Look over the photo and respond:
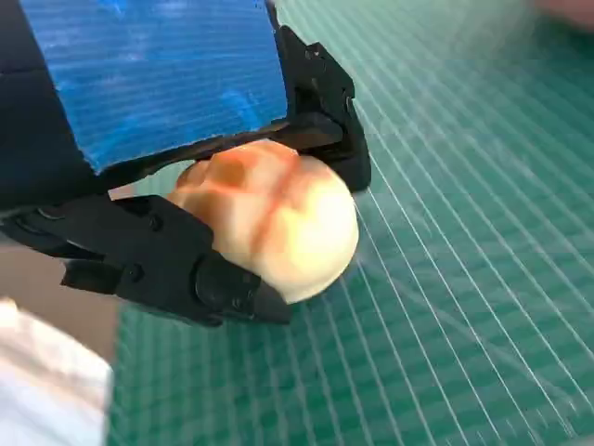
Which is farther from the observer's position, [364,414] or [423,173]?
[423,173]

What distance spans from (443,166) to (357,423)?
12.5 cm

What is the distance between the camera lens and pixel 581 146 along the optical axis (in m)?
0.166

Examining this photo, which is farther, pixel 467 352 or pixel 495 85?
pixel 495 85

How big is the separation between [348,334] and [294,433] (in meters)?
0.041

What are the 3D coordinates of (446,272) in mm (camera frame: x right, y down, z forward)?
(62, 19, 149)

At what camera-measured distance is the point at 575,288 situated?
13.1 centimetres

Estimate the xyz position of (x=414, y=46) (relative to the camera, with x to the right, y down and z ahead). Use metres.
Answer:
(0.085, -0.128, 0.259)

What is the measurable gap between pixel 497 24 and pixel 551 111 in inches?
3.89

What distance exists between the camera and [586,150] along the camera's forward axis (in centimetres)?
16.4

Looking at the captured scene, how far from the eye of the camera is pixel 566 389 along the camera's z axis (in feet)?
0.375

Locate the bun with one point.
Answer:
(274, 218)

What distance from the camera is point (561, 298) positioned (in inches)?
5.14

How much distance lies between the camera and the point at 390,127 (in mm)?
213

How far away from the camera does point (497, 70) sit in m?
0.216

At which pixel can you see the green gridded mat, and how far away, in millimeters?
(446, 308), 141 millimeters

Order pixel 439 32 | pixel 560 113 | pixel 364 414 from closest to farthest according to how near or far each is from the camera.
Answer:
1. pixel 364 414
2. pixel 560 113
3. pixel 439 32

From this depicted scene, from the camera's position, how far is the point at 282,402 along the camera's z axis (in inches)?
5.44
